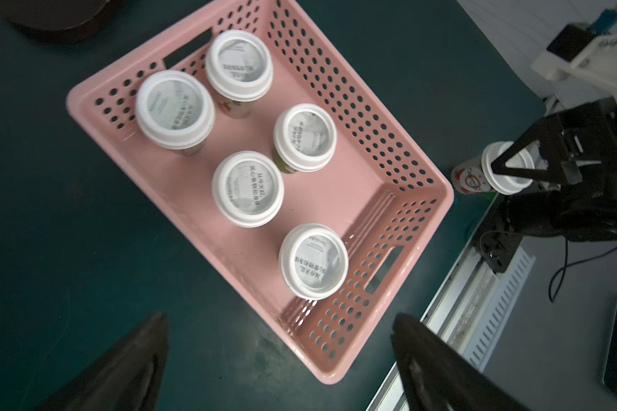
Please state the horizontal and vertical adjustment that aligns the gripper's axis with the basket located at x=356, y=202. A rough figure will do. right: 11 cm, then down: 7 cm
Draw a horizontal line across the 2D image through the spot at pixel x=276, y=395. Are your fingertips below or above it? above
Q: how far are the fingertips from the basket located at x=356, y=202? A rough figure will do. 27 cm
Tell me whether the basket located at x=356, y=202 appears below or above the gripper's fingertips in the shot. above
